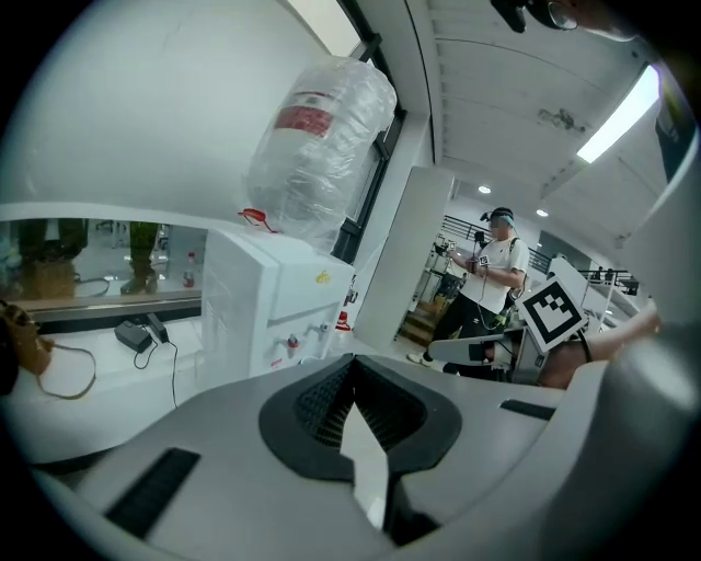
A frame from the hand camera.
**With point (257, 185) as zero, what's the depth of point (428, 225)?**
1.128 m more distance.

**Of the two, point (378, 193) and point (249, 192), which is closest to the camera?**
Closer: point (249, 192)

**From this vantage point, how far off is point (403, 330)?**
I'd estimate 2.314 m.

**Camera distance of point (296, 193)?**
0.286 m from the camera.

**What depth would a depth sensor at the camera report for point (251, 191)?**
The depth is 0.294 m.

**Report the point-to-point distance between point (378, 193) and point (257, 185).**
About 1.535 m apart.

